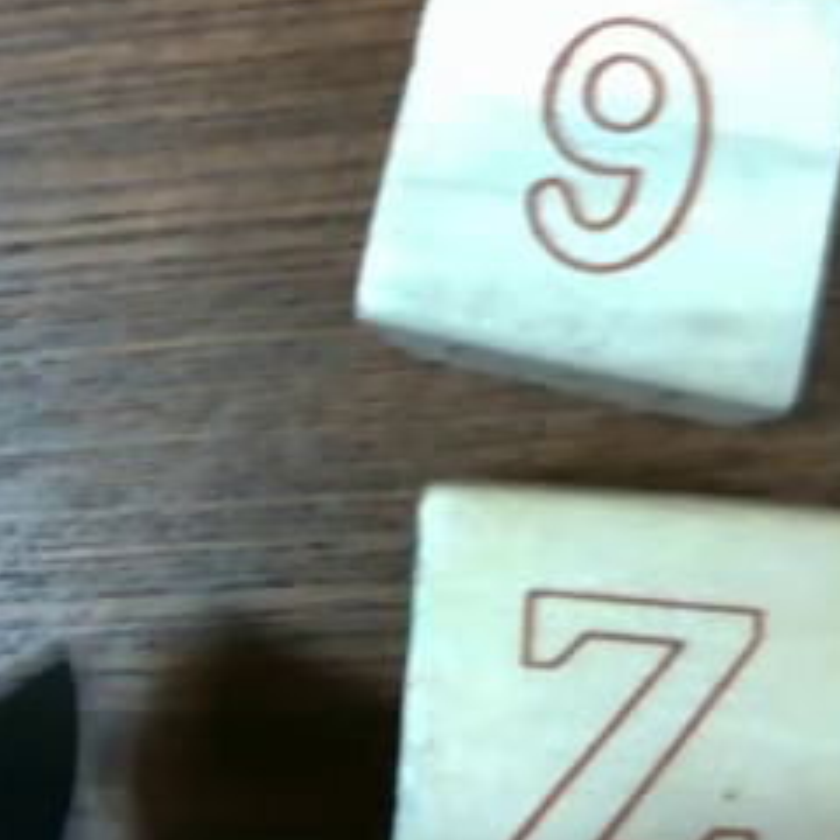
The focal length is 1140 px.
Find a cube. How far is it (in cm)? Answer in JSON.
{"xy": [628, 113], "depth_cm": 7.9}
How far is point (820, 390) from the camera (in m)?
0.106
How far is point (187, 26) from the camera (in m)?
0.114
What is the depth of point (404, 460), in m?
0.107
